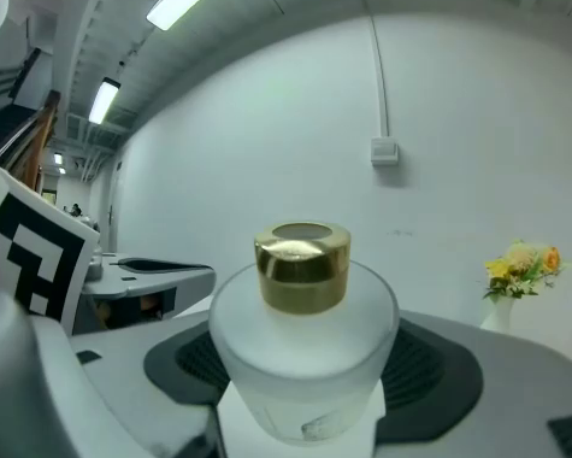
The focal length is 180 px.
I'd like to know which is nearer the camera: pixel (444, 152) or pixel (389, 76).
Answer:
pixel (444, 152)
Camera distance of pixel (340, 111) (centimetres)?
Answer:
approx. 61.5 centimetres
What distance separates pixel (319, 94) from the camera (centimetres)?
Answer:
approx. 66.0 centimetres
Which lies at the greater depth: pixel (410, 60) or pixel (190, 104)?
Answer:
pixel (190, 104)
What's the distance from my viewpoint to pixel (383, 157) (centimetres)?
Answer:
approx. 50.1 centimetres
